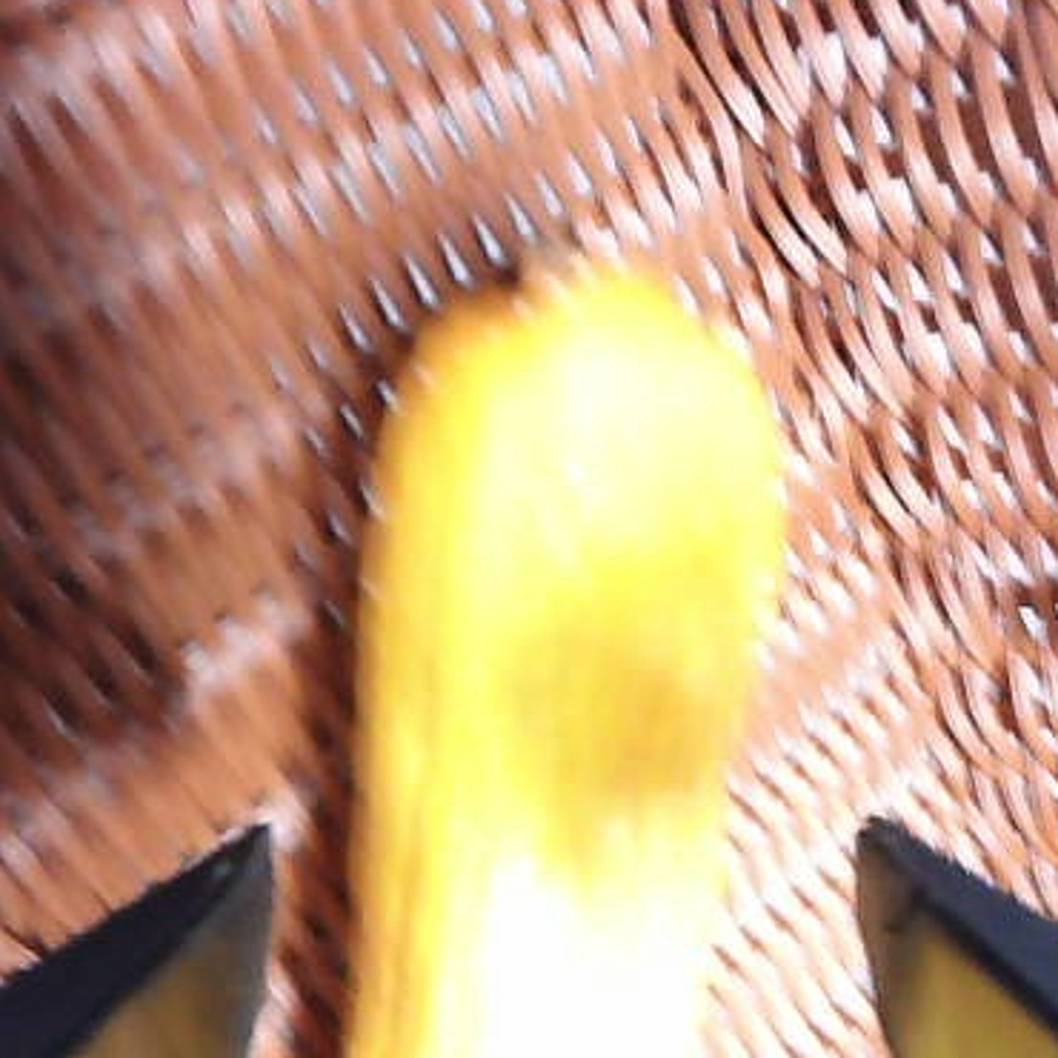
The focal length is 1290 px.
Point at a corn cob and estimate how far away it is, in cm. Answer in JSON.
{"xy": [547, 776], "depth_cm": 17.1}
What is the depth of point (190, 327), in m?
0.18
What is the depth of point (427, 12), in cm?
18.1
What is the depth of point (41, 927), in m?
0.11
